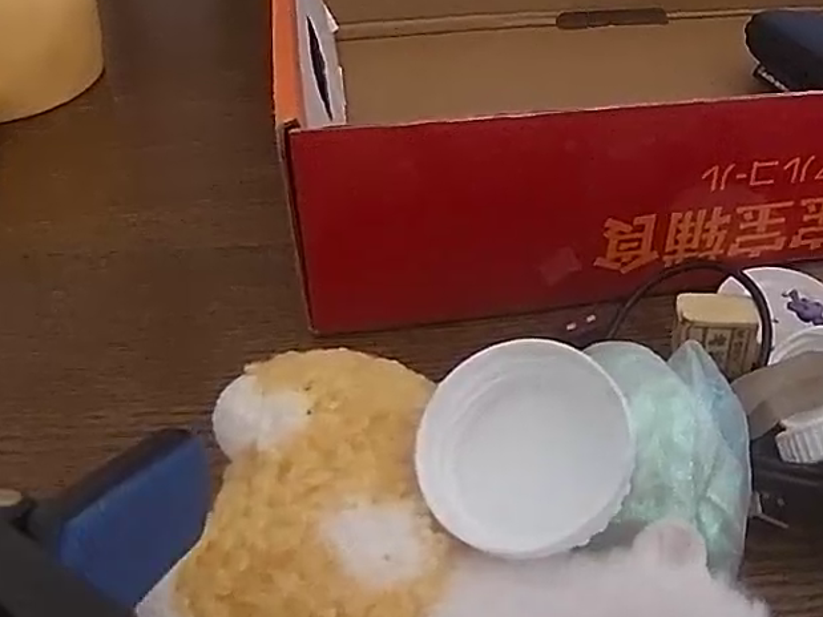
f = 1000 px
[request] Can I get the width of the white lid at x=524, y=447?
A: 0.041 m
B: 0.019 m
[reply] A: 0.041 m
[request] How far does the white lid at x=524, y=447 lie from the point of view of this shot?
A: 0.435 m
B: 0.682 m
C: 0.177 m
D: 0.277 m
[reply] C: 0.177 m
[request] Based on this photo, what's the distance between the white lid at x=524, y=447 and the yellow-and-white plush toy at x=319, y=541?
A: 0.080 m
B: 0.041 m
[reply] B: 0.041 m
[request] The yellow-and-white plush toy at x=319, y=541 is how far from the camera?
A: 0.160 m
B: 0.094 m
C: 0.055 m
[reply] A: 0.160 m
